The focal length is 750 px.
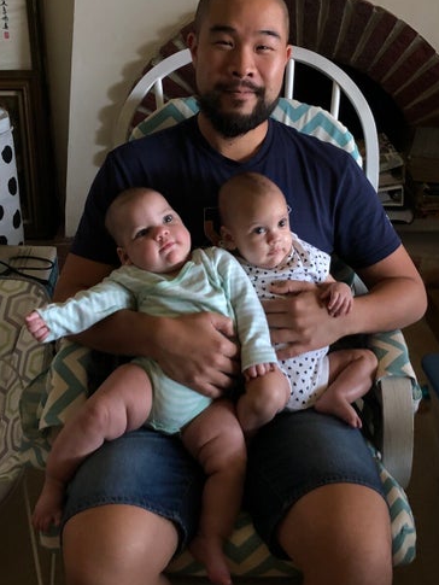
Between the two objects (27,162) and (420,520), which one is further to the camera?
(27,162)

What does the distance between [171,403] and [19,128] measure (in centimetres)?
188

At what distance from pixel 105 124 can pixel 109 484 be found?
169 cm

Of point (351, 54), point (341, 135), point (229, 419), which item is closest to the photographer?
point (229, 419)

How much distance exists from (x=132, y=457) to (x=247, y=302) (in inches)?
12.5

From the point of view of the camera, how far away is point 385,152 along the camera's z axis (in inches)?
103

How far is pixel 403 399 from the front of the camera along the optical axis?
1268 mm

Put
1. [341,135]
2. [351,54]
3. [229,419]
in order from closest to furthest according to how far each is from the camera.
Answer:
[229,419], [341,135], [351,54]

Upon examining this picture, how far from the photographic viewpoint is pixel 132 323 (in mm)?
1284

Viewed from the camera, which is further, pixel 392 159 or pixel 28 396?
pixel 392 159

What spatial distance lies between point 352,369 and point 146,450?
384mm

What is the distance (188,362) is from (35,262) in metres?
0.93

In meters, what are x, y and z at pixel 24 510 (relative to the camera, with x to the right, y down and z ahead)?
(-0.47, 0.53, 1.85)

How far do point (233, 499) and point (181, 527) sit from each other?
92 millimetres

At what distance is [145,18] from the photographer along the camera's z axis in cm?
249

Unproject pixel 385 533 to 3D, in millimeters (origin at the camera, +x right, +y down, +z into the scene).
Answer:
(254, 368, 1142)

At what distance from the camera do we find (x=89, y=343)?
133cm

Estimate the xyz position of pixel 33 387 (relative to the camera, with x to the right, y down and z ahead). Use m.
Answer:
(-0.35, 0.18, 1.40)

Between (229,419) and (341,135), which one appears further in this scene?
(341,135)

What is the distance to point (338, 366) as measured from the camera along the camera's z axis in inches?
52.8

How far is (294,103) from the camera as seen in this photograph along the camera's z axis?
63.0 inches

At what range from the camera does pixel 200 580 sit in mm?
1284

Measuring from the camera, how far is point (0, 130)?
2.52m
